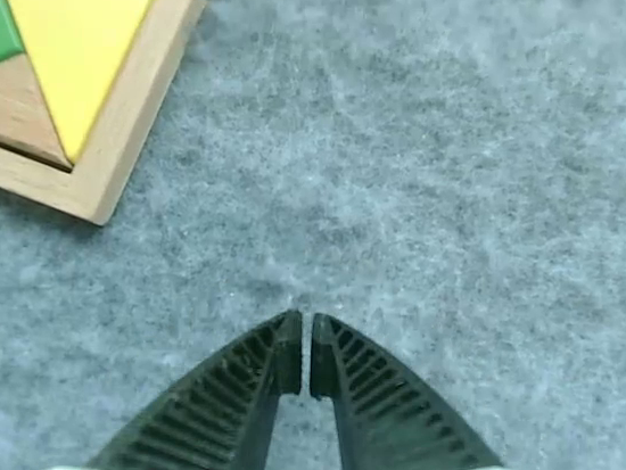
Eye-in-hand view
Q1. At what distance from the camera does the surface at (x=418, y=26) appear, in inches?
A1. About 5.7 in.

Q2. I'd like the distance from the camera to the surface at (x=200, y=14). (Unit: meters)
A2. Estimated at 0.148 m.

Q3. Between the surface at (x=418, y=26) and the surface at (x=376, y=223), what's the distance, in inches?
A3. Looks like 2.3 in.

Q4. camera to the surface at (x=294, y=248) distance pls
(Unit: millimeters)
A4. 137 mm.

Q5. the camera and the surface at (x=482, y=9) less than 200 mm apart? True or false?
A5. True.

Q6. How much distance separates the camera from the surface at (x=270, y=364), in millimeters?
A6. 104 mm, roughly.

